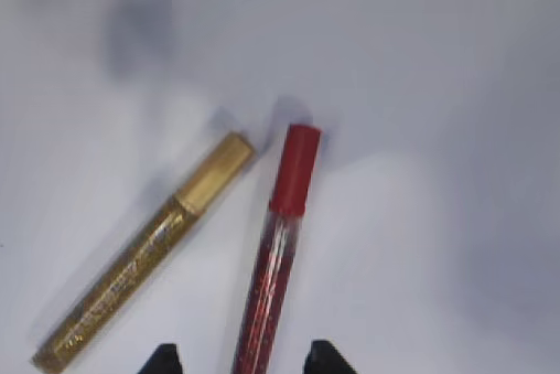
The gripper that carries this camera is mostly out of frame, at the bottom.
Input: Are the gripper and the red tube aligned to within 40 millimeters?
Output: Yes.
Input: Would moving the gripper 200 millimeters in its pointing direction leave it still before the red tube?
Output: No.
